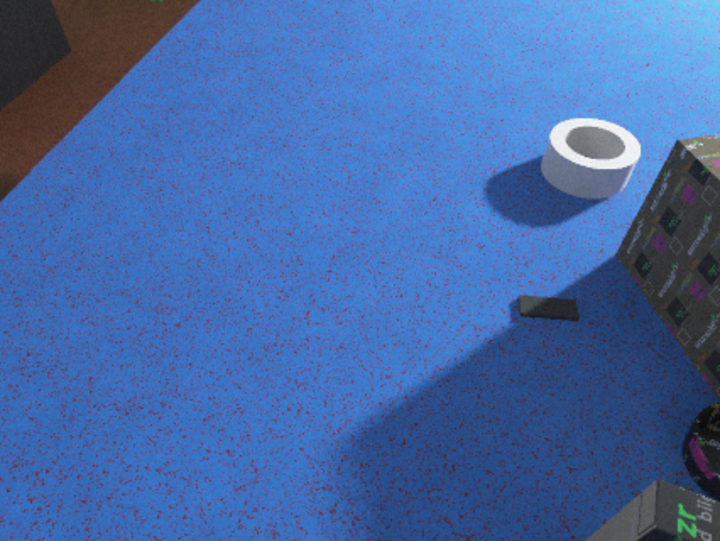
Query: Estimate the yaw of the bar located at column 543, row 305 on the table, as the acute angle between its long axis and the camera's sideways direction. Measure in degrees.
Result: 6°
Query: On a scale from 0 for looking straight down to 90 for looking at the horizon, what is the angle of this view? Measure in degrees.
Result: 42°
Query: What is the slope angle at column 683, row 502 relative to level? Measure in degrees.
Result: 0°
